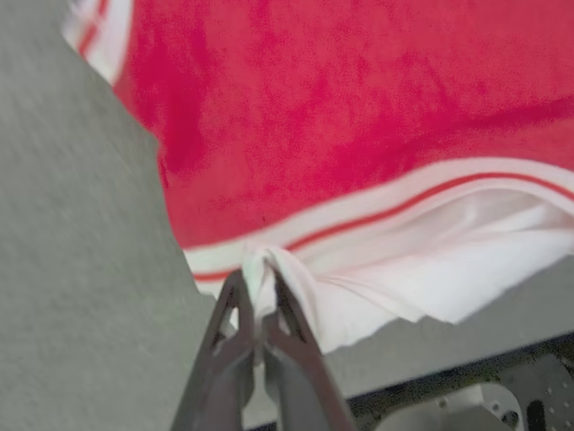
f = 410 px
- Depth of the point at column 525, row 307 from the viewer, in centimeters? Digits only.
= 21.7
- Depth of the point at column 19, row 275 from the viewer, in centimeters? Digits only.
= 15.6
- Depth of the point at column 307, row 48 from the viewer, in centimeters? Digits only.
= 14.3
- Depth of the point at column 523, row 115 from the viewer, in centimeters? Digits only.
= 16.6
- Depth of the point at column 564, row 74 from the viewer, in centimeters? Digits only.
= 16.6
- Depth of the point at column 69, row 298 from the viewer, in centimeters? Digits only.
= 16.2
